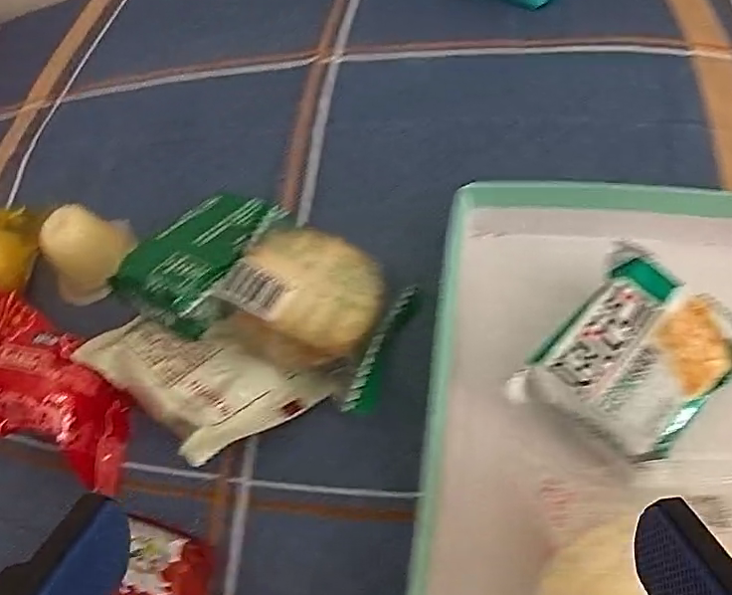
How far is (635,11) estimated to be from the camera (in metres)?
0.30

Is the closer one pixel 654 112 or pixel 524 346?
pixel 524 346

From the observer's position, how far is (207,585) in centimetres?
20.4

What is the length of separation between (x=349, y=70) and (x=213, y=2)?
0.478ft

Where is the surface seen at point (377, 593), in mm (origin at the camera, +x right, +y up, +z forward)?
(4, -102, 193)

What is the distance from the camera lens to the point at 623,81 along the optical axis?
10.74 inches

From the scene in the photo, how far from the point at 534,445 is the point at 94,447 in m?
0.17

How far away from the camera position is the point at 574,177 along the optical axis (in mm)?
252

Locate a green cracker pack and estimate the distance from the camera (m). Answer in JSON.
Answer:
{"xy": [635, 366], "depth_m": 0.184}

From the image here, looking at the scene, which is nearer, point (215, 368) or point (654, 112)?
point (215, 368)

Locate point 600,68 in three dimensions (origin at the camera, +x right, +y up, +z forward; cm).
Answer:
(11.8, 11.8, 28.0)

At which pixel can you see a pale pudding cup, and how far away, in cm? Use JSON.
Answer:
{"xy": [78, 245], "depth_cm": 26.3}

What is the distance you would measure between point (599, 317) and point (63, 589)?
175 millimetres

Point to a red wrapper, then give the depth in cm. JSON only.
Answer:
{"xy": [7, 396], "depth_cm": 21.0}

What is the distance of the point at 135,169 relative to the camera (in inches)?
12.36

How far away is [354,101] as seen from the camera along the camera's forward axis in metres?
0.30

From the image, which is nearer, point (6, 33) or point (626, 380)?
point (626, 380)

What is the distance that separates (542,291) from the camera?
9.09 inches

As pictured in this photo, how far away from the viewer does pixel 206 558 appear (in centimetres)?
20.1

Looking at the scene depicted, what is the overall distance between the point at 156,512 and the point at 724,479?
0.21 meters

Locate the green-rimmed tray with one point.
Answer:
[436,396]
